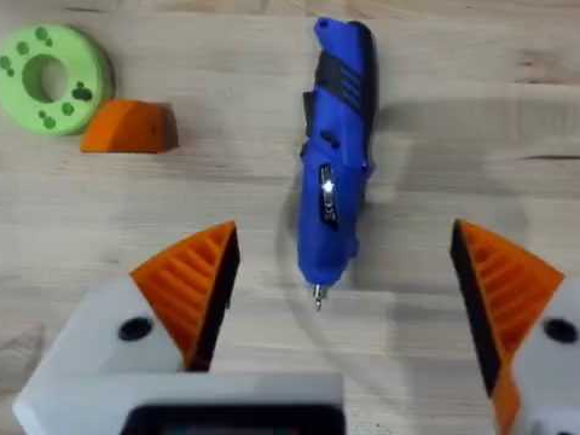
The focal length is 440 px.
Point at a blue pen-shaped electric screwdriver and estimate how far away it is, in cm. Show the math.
Pixel: (340, 102)
Edge pixels: (302, 163), (372, 166)
Size in the image = √((372 - 302)² + (166 - 163)²) = 70 px
Real size ≈ 5.4 cm
Distance from the camera = focal length · real size / size in the image = 440 · 5.4 / 70 = 33.9 cm
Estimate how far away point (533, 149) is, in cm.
36.2
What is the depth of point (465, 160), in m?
0.366
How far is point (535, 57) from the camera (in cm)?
35.3
